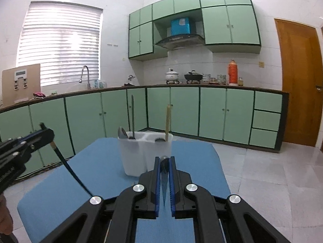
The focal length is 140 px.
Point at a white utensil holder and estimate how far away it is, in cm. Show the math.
Location: (141, 152)
Opposite edges: (120, 152), (171, 155)
Size in pixels = sqrt((171 - 120)^2 + (155 - 152)^2) = 51 px
Physical size: about 14.1 cm
Distance = focal length * physical size / size in pixels = 140 * 14.1 / 51 = 38.7 cm
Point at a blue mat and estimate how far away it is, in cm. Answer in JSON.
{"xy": [96, 174], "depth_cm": 38.6}
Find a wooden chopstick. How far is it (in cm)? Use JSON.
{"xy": [167, 121], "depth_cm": 30.5}
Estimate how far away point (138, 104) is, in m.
2.186
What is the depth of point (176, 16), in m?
1.804
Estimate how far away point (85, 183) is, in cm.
34.1
